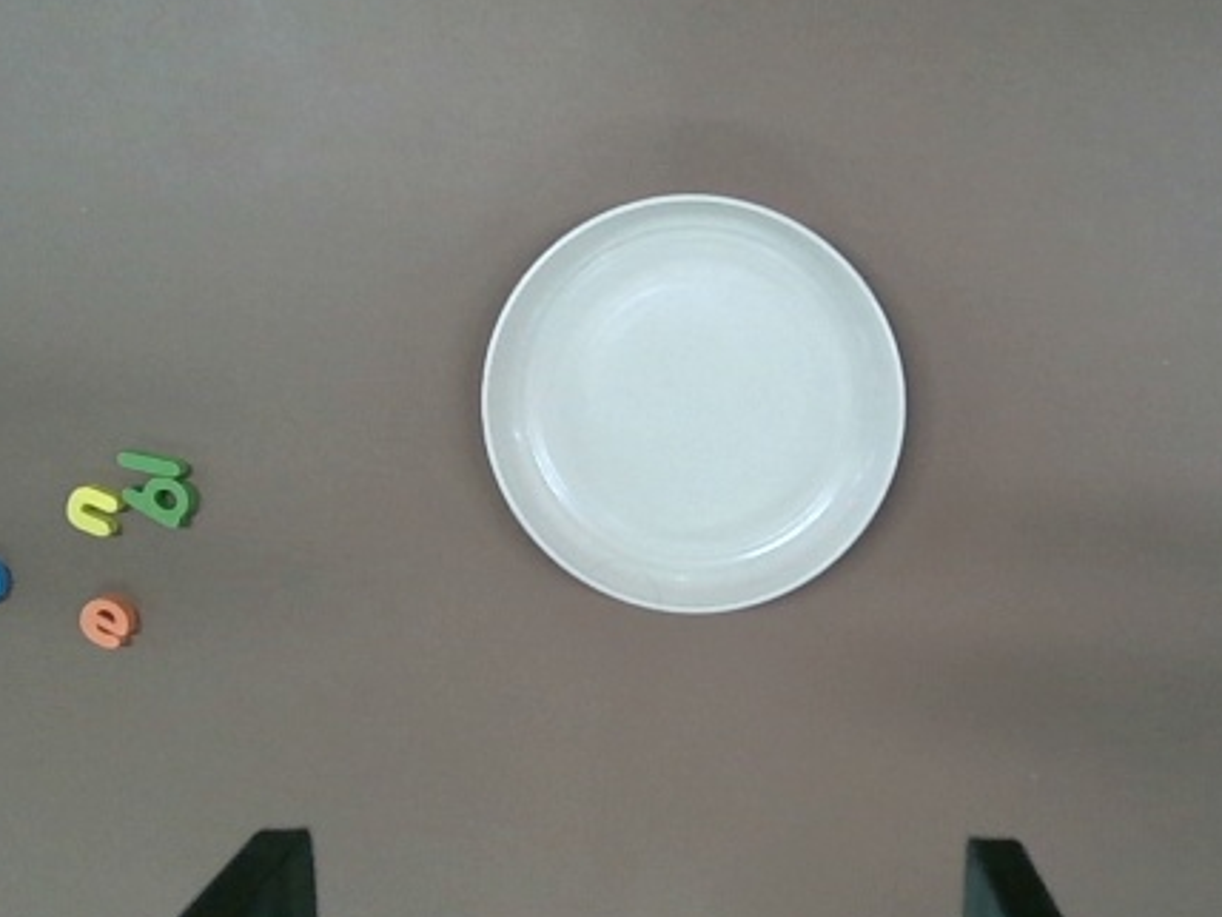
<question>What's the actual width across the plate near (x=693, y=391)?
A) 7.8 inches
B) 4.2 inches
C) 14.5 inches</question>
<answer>A</answer>
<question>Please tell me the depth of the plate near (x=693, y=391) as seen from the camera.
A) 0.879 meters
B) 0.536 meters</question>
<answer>B</answer>
